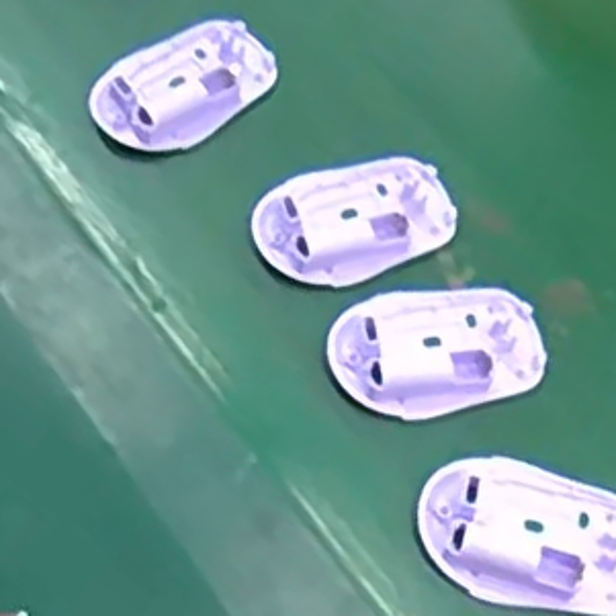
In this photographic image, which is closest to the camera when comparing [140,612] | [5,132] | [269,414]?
[140,612]

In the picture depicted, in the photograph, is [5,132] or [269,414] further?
[5,132]

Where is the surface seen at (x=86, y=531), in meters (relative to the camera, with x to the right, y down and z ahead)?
(-0.092, 0.093, 0.482)

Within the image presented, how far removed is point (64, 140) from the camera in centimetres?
58.1

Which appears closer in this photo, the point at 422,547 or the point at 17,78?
the point at 422,547

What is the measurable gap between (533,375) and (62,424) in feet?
0.692

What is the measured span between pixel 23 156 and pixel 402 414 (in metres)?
0.222

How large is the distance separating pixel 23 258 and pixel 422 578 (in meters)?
0.231

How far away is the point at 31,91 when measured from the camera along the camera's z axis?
0.594m

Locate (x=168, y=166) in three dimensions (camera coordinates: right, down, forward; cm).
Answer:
(-6.9, -6.9, 58.2)

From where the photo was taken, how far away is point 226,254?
0.557 metres

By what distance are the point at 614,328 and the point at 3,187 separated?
0.963ft

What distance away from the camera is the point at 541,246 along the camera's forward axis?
22.39 inches

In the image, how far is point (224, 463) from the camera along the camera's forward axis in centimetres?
50.0

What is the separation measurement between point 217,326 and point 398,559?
0.135 metres

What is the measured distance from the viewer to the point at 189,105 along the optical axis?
584mm

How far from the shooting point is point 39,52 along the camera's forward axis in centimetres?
60.4

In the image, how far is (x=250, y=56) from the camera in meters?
0.605

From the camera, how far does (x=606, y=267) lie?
56.5cm

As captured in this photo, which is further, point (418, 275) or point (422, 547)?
point (418, 275)

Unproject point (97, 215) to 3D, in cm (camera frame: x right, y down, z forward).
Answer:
(-10.1, -4.4, 56.0)

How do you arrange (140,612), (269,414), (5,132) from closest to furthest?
1. (140,612)
2. (269,414)
3. (5,132)

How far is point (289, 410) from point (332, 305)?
57 mm
